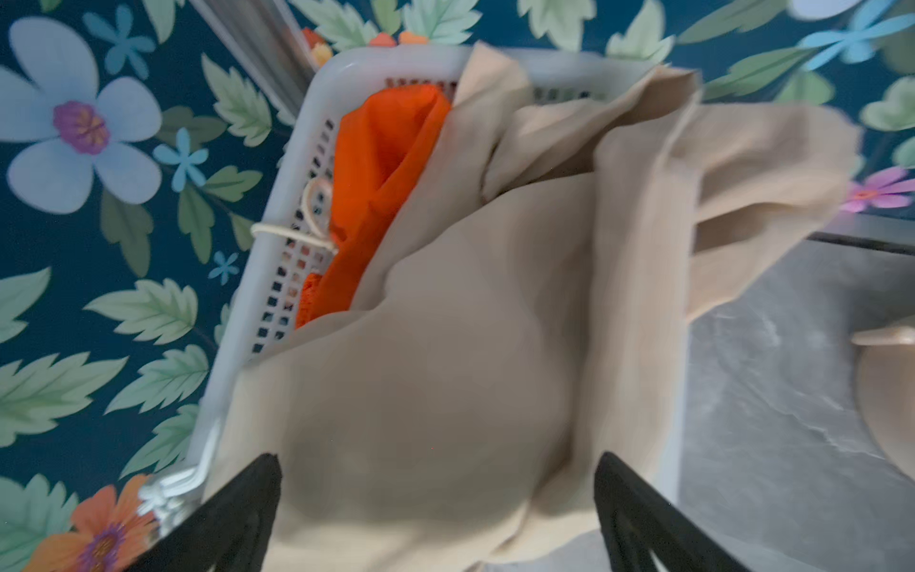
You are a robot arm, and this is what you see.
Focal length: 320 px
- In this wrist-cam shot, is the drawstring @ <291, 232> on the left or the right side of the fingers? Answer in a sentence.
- To line up with the drawstring @ <291, 232>, the gripper must shift left.
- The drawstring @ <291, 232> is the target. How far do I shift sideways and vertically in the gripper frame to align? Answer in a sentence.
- In the gripper's own frame, pointing the fingers straight at the drawstring @ <291, 232> calls for a shift of 9.7 centimeters left and 2.4 centimeters up.
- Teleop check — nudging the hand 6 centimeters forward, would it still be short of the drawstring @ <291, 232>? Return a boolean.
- True
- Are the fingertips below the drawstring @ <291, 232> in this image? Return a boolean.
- True.
